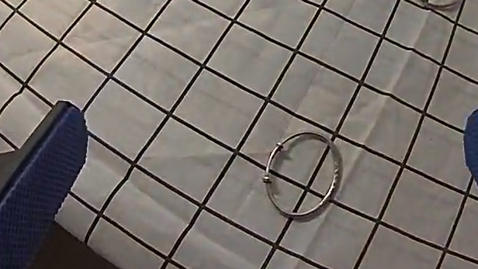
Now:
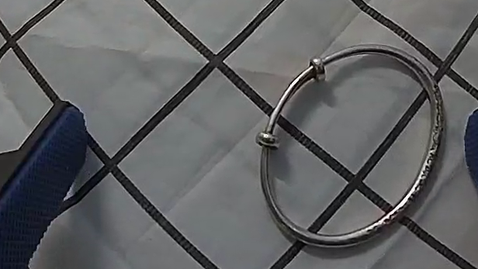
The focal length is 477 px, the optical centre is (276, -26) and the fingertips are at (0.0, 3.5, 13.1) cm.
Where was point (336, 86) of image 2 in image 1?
[289, 151]
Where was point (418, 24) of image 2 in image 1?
[319, 117]
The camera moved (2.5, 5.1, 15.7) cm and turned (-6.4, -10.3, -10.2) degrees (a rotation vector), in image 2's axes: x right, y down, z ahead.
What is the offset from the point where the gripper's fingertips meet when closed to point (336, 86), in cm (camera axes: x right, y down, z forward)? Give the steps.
In image 1: (289, 151)
Lens distortion: too large to triangulate
Depth ≈ 11.8 cm
Right of the camera = (x − centre x) × depth ÷ focal length = (336 − 276) × 11.8 ÷ 477 = 1.5 cm
Down from the camera = (y − centre y) × depth ÷ focal length = (86 − (-26)) × 11.8 ÷ 477 = 2.8 cm
Offset = (right, down, depth) − fingertips = (1.5, 2.8, 11.8) − (0.0, 3.5, 13.1) = (1.5, -0.7, -1.3) cm
Is that point where the fingertips would close? yes
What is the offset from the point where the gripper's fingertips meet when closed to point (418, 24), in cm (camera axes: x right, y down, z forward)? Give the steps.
In image 1: (319, 117)
Lens distortion: too large to triangulate
Depth ≈ 12.7 cm
Right of the camera = (x − centre x) × depth ÷ focal length = (418 − 276) × 12.7 ÷ 477 = 3.8 cm
Down from the camera = (y − centre y) × depth ÷ focal length = (24 − (-26)) × 12.7 ÷ 477 = 1.3 cm
Offset = (right, down, depth) − fingertips = (3.8, 1.3, 12.7) − (0.0, 3.5, 13.1) = (3.8, -2.2, -0.4) cm
Is that point where the fingertips would close? no
